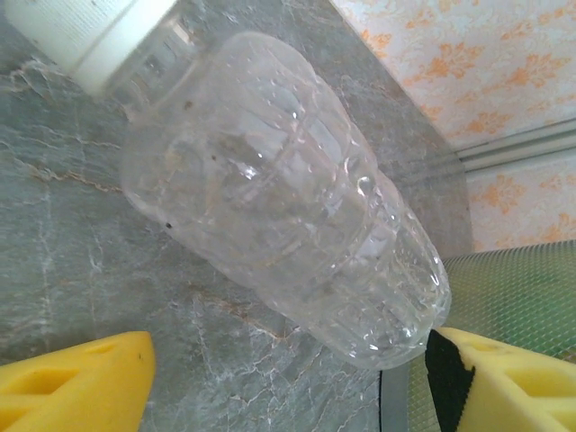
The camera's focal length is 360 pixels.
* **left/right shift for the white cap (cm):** left: 3.8
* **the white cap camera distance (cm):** 6.5
